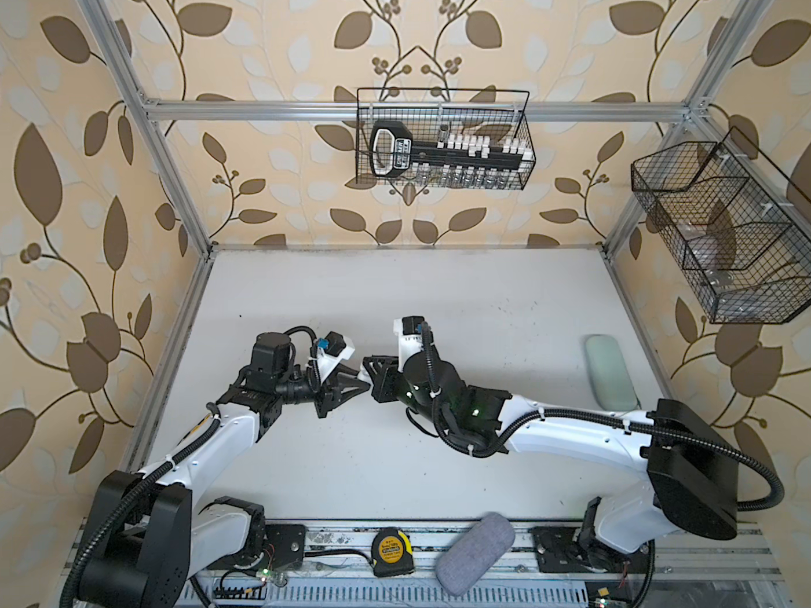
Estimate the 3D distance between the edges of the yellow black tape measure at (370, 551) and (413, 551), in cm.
7.3
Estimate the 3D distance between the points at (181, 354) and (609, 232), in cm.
119.3
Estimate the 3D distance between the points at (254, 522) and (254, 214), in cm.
78.6
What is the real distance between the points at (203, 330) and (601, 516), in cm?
92.9
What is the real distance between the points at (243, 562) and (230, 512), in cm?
11.5
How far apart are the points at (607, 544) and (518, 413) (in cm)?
26.4
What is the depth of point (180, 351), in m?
1.046
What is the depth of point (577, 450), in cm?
49.6
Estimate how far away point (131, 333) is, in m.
0.937
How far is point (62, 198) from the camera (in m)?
0.734
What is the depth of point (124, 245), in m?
0.921
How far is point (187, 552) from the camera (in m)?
0.446
